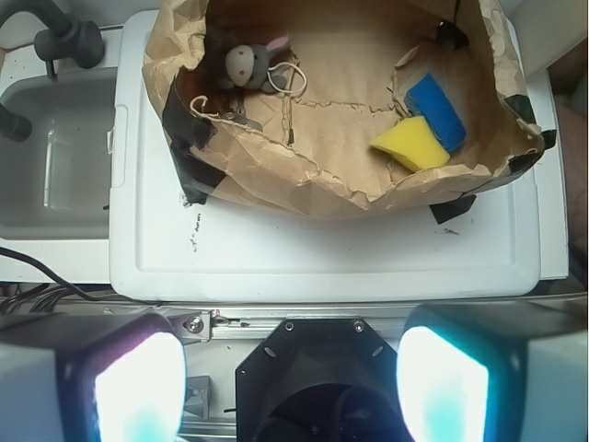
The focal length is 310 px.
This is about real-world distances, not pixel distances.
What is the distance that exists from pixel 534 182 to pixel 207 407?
0.383 meters

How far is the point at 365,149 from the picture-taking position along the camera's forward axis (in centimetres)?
29.1

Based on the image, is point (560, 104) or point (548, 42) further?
point (560, 104)

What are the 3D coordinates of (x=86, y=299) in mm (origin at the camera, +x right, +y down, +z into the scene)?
(-194, 75, 293)

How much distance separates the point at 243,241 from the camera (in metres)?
0.286

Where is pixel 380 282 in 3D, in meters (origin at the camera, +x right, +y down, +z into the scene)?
(0.092, 0.053, 0.279)

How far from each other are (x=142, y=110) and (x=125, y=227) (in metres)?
0.117

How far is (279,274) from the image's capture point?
28.2 cm

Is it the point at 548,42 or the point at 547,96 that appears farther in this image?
the point at 547,96

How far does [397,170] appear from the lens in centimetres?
28.5

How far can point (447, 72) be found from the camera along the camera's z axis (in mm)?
281

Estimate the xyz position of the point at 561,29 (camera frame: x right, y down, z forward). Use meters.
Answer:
(0.248, -0.173, 0.226)

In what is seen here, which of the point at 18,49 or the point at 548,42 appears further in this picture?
the point at 18,49

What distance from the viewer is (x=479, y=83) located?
0.864ft

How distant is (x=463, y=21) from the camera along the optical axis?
0.741 ft

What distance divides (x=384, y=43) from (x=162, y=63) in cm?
22.4

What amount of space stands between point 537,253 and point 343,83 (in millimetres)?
252

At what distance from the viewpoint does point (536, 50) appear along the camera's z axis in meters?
0.263

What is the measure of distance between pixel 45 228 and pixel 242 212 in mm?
221

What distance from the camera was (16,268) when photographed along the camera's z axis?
298 mm

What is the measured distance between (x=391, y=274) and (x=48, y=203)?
371 mm
